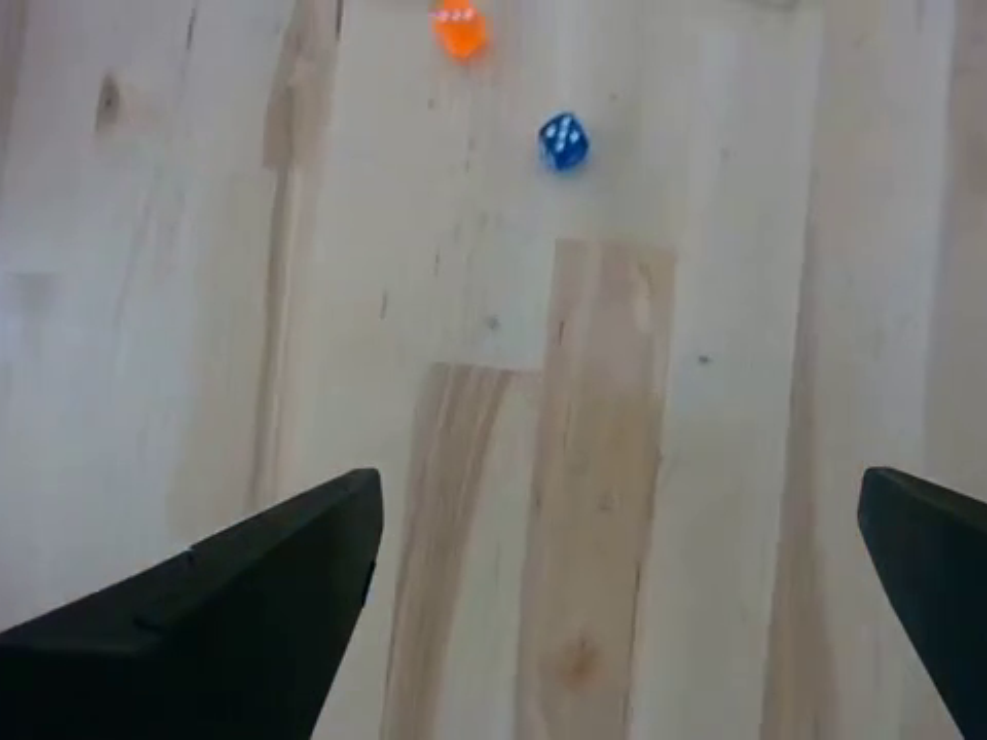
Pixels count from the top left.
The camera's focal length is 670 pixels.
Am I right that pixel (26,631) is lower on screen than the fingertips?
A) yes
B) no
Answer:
A) yes
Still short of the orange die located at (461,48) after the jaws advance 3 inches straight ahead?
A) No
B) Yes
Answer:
B) Yes
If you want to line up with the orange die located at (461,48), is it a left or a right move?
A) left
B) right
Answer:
A) left
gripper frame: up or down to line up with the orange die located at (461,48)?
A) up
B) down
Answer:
A) up
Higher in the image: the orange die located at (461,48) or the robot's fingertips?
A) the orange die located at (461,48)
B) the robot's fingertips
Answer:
A) the orange die located at (461,48)
